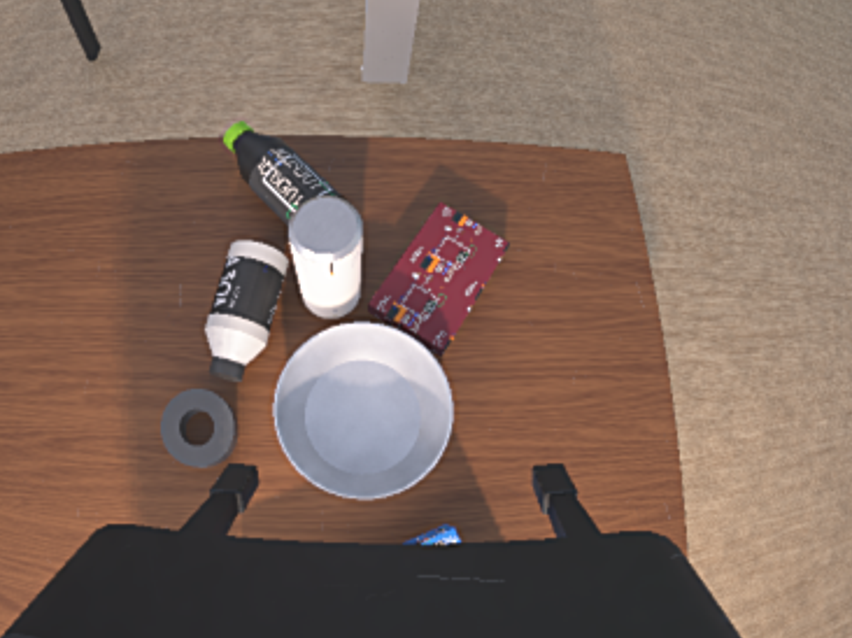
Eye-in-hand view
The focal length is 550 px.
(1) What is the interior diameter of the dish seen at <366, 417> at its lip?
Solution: 139 mm.
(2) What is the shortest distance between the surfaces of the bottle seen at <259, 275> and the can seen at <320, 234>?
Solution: 15 mm.
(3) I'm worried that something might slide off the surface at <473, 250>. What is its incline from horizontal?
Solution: 0 deg.
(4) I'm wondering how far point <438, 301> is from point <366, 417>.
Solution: 121 mm.
